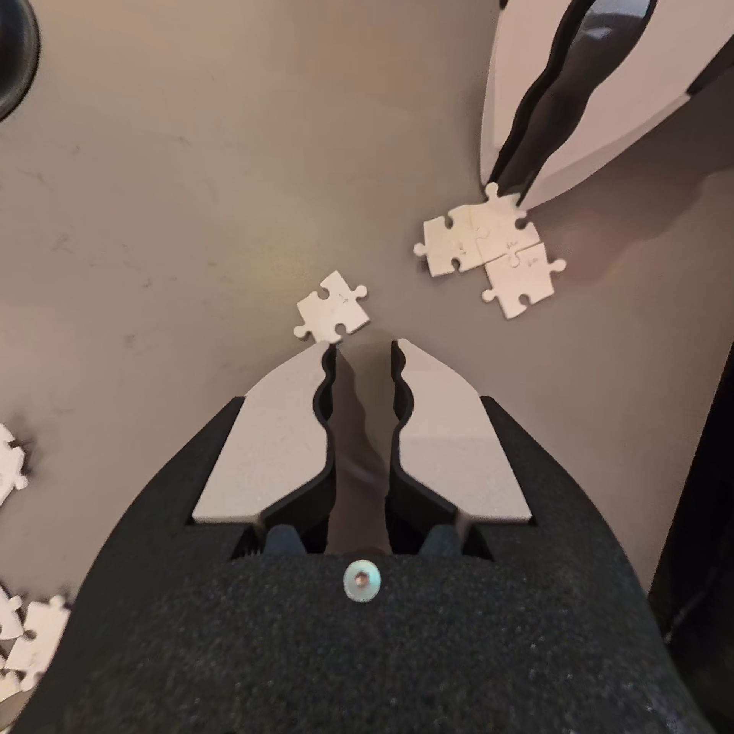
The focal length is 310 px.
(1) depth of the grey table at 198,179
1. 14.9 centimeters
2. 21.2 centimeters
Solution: 1.
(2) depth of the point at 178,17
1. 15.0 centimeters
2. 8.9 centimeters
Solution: 1.
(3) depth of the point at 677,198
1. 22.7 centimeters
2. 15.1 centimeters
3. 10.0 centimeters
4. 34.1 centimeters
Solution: 2.
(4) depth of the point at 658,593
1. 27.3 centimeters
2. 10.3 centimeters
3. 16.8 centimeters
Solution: 3.
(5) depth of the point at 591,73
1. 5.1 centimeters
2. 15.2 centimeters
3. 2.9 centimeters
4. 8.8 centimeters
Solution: 2.
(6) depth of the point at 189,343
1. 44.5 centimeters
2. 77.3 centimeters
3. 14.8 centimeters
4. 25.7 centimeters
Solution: 3.
